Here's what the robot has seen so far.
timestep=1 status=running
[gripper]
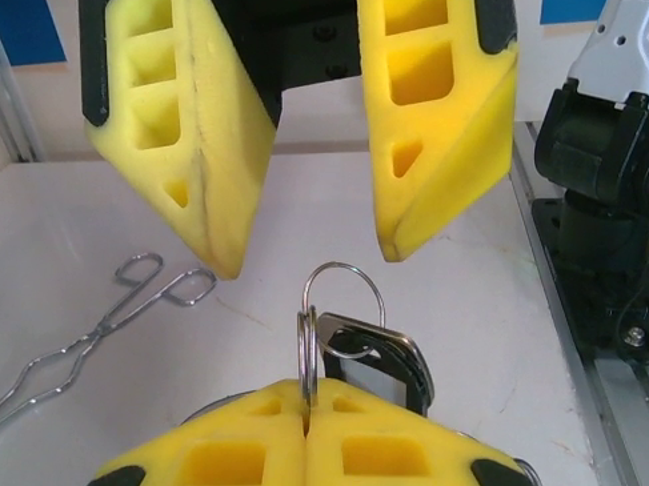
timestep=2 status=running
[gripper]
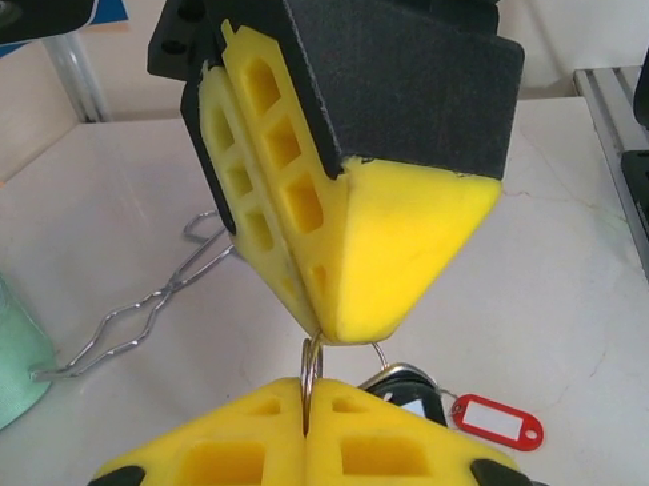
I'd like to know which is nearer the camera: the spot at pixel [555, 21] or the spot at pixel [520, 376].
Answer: It looks like the spot at pixel [520, 376] is nearer.
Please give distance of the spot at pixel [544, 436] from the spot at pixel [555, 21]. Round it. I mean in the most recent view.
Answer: Around 20 inches, point to point.
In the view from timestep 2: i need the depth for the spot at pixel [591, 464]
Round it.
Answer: Estimated at 11 inches.
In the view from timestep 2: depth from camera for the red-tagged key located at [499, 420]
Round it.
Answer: Maybe 12 inches.
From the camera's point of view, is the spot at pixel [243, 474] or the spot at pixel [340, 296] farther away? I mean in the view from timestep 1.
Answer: That would be the spot at pixel [340, 296].
